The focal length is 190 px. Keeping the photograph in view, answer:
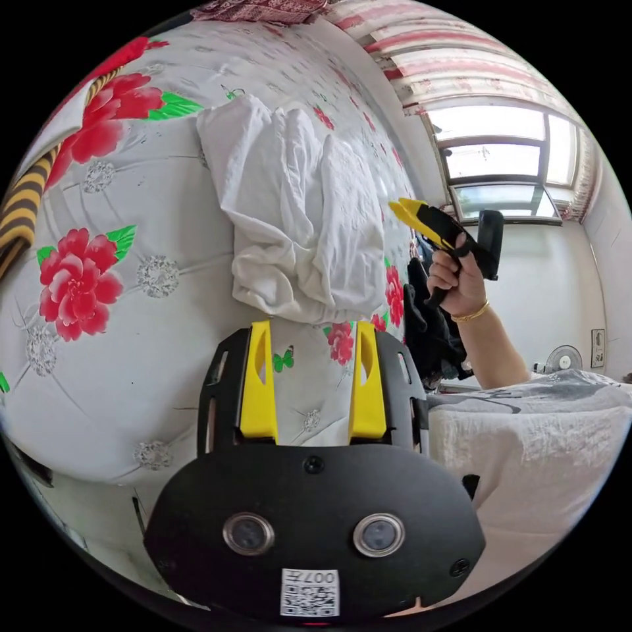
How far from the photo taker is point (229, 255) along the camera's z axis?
15.8cm

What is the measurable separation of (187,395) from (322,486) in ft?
0.444

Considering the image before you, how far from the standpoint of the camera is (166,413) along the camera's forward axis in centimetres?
10.5

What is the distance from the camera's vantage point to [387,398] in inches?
2.86

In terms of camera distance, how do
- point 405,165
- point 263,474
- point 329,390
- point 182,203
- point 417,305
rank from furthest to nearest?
point 405,165, point 417,305, point 329,390, point 182,203, point 263,474

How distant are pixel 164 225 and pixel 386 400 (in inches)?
7.65

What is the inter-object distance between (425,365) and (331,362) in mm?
690

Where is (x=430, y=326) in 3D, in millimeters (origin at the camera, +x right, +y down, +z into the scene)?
(469, 21, 688)

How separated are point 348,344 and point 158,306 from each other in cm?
28.1

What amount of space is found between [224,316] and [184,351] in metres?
0.047

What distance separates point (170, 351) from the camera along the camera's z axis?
116 millimetres

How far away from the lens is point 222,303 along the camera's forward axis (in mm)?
154

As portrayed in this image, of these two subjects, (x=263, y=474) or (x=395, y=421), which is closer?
(x=263, y=474)

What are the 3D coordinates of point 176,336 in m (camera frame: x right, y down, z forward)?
(-0.111, 0.012, 0.121)

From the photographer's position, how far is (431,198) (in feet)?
5.270

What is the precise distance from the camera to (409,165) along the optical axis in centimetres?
125.6

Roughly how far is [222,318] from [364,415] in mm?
141

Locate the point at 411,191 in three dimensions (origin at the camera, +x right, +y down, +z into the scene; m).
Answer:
(0.832, -1.156, 1.279)

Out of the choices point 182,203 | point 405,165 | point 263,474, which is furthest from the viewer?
point 405,165

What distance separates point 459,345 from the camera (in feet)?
2.407

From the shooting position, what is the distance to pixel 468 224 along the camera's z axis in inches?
56.91

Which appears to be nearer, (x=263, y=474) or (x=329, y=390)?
(x=263, y=474)

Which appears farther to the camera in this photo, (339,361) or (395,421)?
(339,361)
